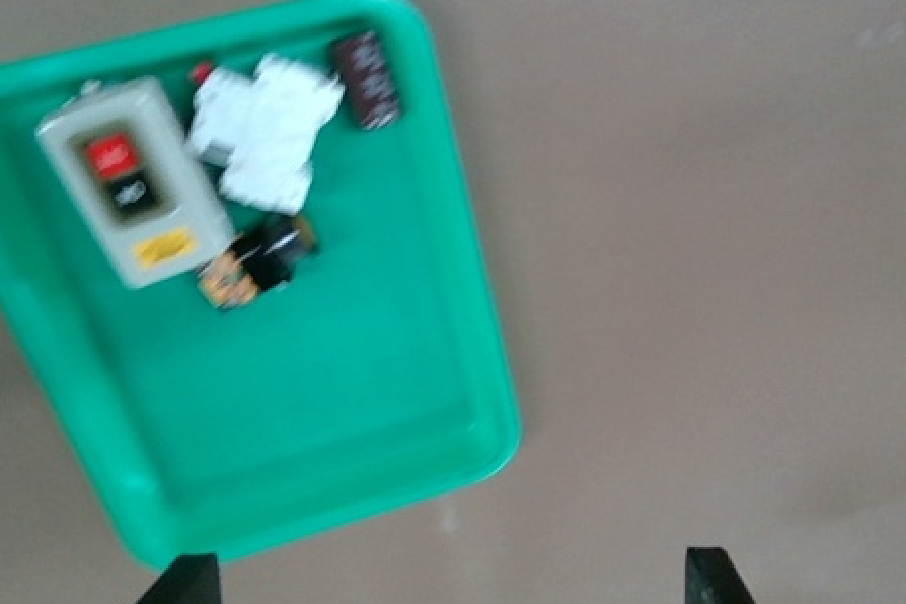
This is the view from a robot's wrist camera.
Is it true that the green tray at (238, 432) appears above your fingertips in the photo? Yes.
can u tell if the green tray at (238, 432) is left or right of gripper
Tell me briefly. left
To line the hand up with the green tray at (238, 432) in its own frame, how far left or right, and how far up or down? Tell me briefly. Shift 16.8 cm to the left and 7.8 cm down.
